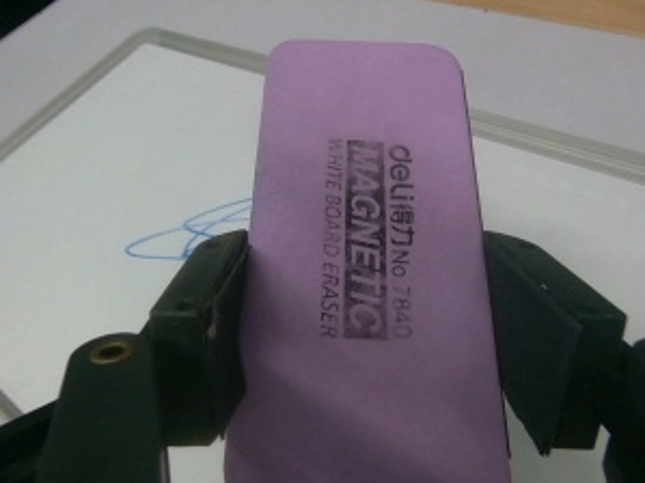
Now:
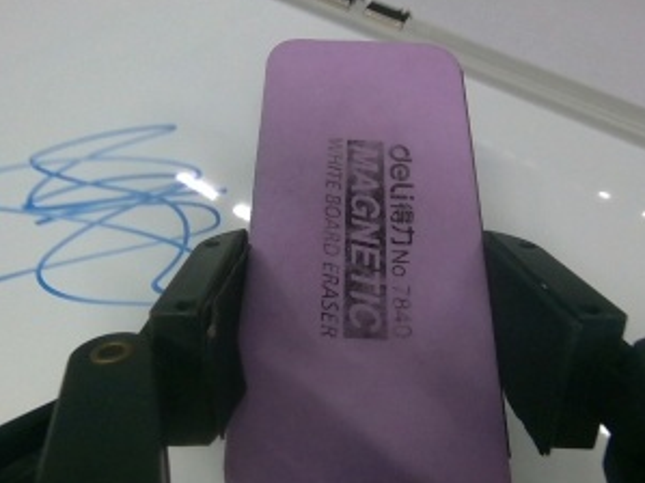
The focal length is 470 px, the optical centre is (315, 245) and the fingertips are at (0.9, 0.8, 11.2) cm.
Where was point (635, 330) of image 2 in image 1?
[637, 333]
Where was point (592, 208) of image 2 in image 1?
[592, 232]
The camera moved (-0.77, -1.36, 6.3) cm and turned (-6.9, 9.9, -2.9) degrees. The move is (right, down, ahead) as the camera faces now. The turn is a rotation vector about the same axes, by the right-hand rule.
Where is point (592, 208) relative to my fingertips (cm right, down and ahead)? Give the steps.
In image 1: (592, 232)
Lens distortion: small
Without the rotation = (592, 232) rotated by (6.9, -9.9, 2.9) degrees = (495, 189)
Disparity in x = 495 - 592 = -97 px
Pixels from centre = 495 - 315 = 180 px
Depth = (focal length * move right - pixels from centre * move ahead) / disparity = (470 * (-0.77) - 180 * 6.3) / (-97) = (-361.9 - 1134) / (-97) = -1495.9 / (-97) = 15.4 cm
Right of the camera = (x - centre x) * depth / focal length = (592 - 315) * 15.4 / 470 = 9.1 cm
Down from the camera = (y - centre y) * depth / focal length = (208 - 245) * 15.4 / 470 = -1.2 cm
Offset = (right, down, depth) - fingertips = (9.1, -1.2, 15.4) - (0.9, 0.8, 11.2) = (8.2, -2.0, 4.2) cm
Would closing now pinch that exact spot? no
